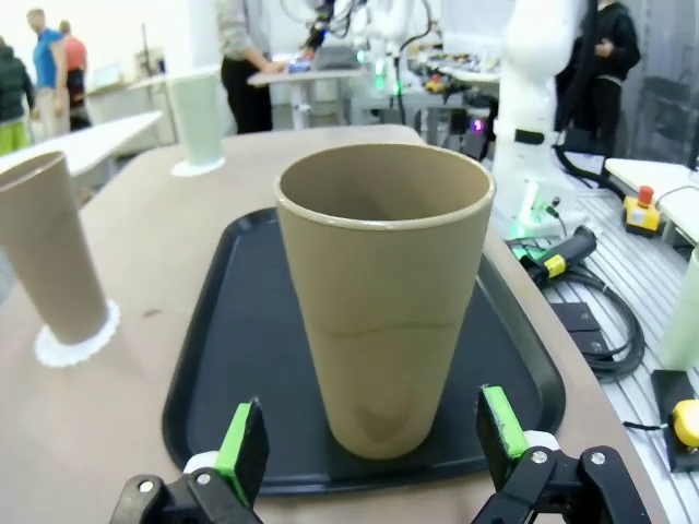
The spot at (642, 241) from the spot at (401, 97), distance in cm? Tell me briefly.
Just about 142.1 cm.

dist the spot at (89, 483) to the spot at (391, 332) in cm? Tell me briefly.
They're about 22.3 cm apart.

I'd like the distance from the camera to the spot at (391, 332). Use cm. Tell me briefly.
Its depth is about 14.2 cm.

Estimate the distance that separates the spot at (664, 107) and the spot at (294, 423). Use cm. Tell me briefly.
Looks like 412.8 cm.

